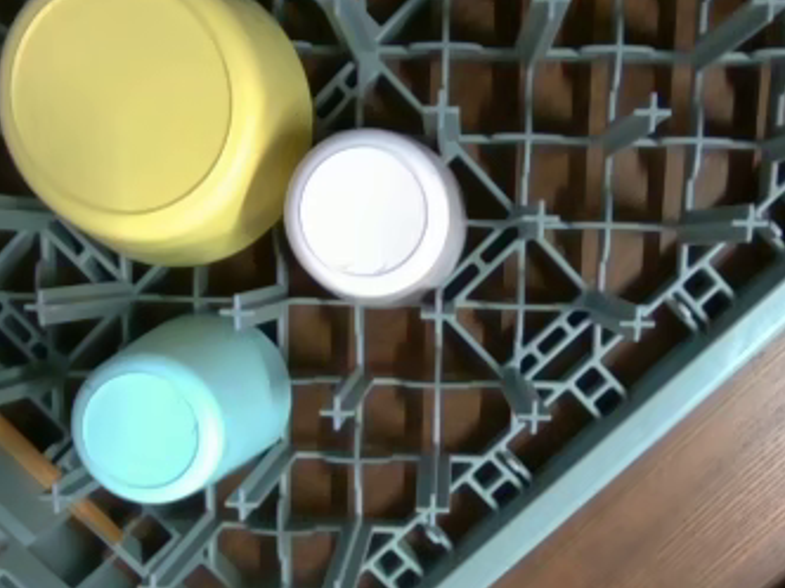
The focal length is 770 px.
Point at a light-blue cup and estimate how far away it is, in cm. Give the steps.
Position in the image: (180, 409)
Edges: (136, 340), (225, 474)
Size in pixels = sqrt((225 - 136)^2 + (474 - 340)^2) = 161 px
Actual size: about 6.0 cm
Depth = focal length * actual size / size in pixels = 770 * 6.0 / 161 = 28.7 cm
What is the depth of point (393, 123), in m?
0.348
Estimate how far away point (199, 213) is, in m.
0.282
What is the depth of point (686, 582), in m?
0.400
